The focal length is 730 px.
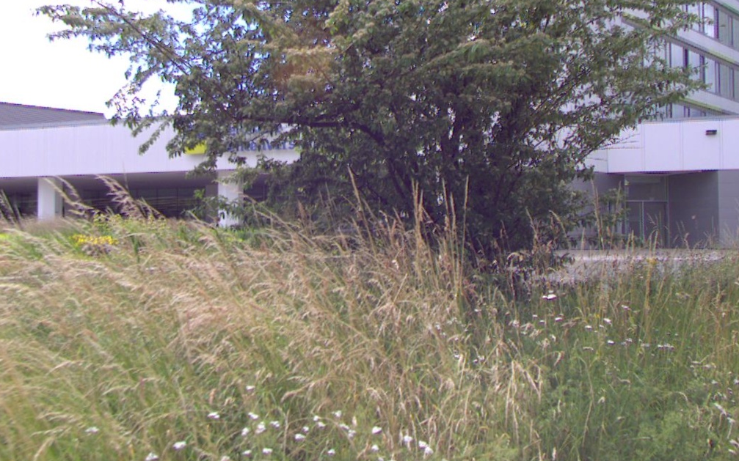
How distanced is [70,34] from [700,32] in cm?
4422

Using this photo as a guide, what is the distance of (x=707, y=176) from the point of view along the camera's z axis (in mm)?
35436

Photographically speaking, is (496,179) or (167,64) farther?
(496,179)

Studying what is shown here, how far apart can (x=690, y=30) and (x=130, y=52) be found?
41.8m

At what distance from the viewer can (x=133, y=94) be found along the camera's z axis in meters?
7.83

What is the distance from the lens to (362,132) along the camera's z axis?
8.18 metres

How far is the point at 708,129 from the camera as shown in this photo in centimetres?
3462

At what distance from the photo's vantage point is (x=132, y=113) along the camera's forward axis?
786 centimetres

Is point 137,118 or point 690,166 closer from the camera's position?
point 137,118

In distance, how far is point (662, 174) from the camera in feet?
124

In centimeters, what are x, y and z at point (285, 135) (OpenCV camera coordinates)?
(-109, -117, 926)

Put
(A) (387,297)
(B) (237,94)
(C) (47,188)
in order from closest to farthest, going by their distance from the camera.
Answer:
(A) (387,297), (B) (237,94), (C) (47,188)

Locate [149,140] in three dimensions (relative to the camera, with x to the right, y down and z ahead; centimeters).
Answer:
(-276, -109, 891)

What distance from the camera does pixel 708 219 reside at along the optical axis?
3551cm

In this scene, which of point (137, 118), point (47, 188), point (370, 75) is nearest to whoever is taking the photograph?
point (370, 75)

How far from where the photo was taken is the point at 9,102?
4873 cm

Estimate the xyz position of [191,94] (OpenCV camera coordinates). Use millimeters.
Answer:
(-1923, -1401, 7663)

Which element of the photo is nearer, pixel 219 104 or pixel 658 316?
pixel 658 316

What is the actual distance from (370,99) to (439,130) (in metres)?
1.22

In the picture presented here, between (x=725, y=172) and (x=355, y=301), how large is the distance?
110ft

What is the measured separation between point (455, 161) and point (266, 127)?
222cm

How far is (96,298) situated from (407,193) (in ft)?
16.9

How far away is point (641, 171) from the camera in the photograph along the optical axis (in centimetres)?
3723
